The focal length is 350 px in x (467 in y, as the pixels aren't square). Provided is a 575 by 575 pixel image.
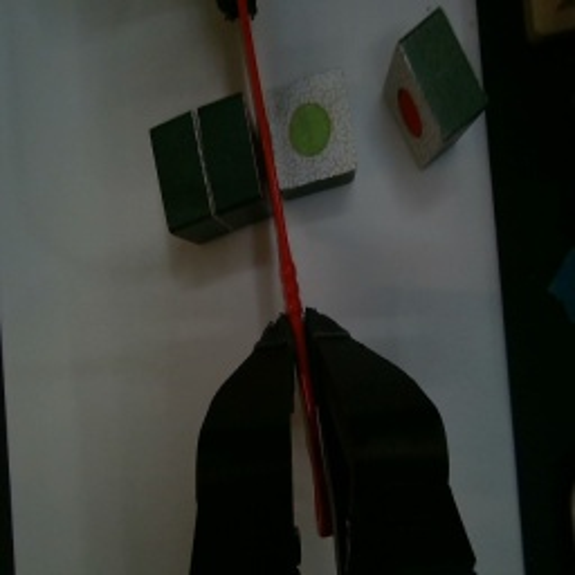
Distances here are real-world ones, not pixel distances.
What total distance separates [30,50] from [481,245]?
0.831 feet

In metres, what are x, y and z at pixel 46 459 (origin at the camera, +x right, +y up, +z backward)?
(-0.135, -0.071, -0.192)

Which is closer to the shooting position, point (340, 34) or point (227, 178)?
point (227, 178)

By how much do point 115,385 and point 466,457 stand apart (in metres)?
0.184

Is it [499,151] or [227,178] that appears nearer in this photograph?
[227,178]

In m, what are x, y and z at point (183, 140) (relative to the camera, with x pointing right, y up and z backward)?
(-0.044, 0.045, -0.143)

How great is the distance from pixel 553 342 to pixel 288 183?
0.142 meters

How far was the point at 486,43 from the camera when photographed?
0.566 feet

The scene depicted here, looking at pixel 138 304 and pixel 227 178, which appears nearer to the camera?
pixel 227 178

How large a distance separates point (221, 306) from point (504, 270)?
14.3 centimetres

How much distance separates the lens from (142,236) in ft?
0.614

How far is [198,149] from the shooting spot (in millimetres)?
143

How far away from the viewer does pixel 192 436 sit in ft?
0.607

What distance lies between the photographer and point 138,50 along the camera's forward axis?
18.7cm

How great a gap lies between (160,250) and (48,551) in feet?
0.458

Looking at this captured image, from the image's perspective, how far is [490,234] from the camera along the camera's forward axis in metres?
0.172

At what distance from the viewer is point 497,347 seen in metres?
0.172

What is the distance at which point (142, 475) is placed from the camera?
0.187m

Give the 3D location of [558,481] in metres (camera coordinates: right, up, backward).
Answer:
(0.131, -0.071, -0.170)

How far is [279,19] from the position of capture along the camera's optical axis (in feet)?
0.593

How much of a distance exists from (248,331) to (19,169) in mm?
145
